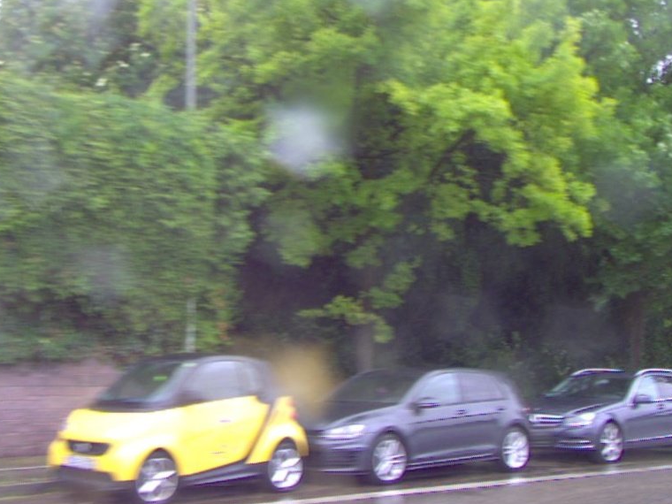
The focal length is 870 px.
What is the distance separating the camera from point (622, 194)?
71.4 feet

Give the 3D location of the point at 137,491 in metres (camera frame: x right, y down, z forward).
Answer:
(-1.98, 2.32, 8.47)

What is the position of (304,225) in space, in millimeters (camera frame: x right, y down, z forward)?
(-637, -475, 16797)

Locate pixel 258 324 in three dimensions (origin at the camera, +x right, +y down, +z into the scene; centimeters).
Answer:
(-188, 169, 2128)

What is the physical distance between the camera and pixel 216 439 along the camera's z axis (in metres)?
9.12

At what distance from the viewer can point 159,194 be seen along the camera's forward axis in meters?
12.8

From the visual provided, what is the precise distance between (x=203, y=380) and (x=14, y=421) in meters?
3.30

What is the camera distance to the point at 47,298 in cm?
1181

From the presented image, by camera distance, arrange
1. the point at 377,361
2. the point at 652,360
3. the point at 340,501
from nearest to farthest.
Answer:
the point at 340,501 < the point at 377,361 < the point at 652,360

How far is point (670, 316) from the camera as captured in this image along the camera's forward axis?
30946mm

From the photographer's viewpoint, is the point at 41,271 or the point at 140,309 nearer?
the point at 41,271

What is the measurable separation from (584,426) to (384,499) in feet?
21.1

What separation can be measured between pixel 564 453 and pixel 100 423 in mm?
8407

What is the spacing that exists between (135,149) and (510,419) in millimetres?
6387

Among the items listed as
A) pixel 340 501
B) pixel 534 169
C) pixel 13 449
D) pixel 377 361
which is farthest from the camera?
pixel 377 361

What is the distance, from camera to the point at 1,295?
11.7 meters

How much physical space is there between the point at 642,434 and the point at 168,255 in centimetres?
832

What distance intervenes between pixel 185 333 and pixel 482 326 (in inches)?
480

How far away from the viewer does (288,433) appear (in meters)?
10.3

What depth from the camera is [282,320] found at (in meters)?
22.6

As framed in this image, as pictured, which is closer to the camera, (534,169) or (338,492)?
(338,492)

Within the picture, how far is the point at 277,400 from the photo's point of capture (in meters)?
9.90
